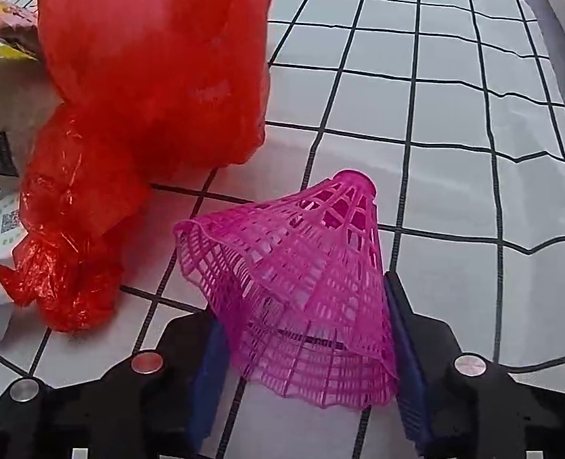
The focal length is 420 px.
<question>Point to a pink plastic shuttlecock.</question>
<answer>(305, 291)</answer>
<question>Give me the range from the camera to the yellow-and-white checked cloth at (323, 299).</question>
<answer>not in this picture</answer>
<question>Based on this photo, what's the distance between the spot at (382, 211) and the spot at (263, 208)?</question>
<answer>5.5 centimeters</answer>
